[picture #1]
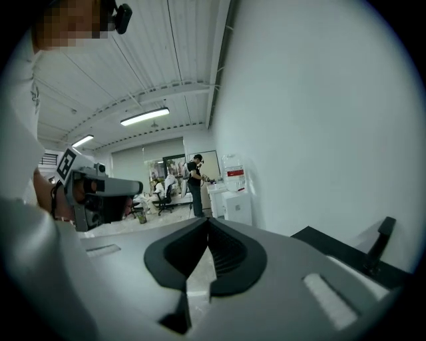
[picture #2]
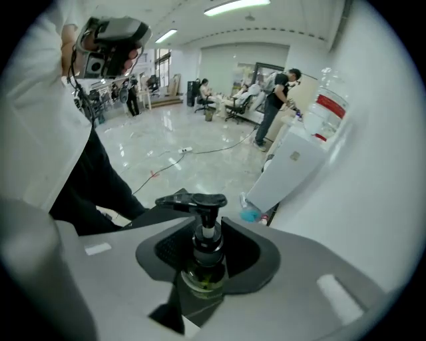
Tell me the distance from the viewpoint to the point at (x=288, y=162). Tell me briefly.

I'd say 0.64 meters.

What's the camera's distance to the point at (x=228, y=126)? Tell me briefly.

It's about 2.75 meters away.

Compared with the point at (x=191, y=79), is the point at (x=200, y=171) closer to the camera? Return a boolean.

True

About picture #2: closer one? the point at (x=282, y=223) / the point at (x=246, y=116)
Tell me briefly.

I'd say the point at (x=282, y=223).

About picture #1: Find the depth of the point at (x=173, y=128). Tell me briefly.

About 3.64 meters from the camera.

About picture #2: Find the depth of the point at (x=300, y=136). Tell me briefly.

0.51 meters from the camera.

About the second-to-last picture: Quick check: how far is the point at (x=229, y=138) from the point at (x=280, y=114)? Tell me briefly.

Just about 1.29 meters.

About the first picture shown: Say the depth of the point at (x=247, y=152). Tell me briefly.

Close to 1.21 meters.

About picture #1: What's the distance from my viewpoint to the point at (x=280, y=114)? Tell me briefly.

The depth is 0.57 meters.

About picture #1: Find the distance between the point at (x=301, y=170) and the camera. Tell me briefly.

0.49 meters.

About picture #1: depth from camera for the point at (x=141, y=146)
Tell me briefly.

I'd say 3.72 meters.

